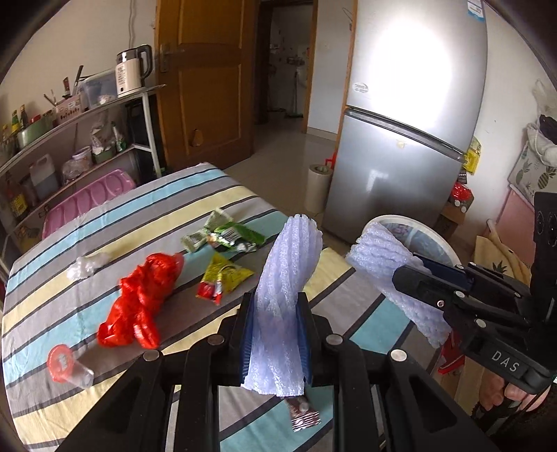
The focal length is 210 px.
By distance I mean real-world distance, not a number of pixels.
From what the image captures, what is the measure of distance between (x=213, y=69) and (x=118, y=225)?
1.27 meters

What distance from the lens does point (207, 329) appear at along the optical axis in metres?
0.19

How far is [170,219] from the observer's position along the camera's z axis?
12.31 inches

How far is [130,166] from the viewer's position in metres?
1.09

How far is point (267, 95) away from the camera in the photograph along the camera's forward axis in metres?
2.58

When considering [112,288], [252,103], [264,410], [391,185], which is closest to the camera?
[264,410]

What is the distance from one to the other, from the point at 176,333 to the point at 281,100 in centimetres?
368.5

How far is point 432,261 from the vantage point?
131 mm

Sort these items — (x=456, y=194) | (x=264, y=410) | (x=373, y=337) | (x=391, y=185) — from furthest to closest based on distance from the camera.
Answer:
(x=456, y=194) > (x=391, y=185) > (x=373, y=337) > (x=264, y=410)

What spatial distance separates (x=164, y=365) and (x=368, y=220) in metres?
0.93

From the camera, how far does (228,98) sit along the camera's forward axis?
4.006 ft

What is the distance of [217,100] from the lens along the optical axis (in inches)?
45.46

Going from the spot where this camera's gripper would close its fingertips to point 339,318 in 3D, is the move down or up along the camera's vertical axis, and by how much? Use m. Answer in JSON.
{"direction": "down", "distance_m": 0.044}

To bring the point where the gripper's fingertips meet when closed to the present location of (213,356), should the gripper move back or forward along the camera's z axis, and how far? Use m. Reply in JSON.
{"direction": "back", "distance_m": 0.061}

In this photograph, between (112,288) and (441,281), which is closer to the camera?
(441,281)

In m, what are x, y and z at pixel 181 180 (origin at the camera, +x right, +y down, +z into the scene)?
(-0.198, -0.131, 0.402)

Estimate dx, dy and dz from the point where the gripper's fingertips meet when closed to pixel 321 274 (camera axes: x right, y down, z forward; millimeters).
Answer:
(54, 3, 121)

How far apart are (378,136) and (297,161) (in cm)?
117.2

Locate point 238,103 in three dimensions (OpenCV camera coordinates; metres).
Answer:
(-0.280, -1.034, 1.321)

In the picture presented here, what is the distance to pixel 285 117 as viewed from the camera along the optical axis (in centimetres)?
305.1

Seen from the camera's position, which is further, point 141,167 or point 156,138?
point 141,167

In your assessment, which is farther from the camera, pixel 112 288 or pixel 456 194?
pixel 456 194

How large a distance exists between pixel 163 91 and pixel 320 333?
129.8cm

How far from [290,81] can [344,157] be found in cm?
325.1

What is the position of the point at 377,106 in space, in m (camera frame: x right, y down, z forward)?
(0.355, -0.477, 0.573)

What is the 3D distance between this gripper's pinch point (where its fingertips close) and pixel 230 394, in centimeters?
10.6

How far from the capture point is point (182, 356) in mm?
70
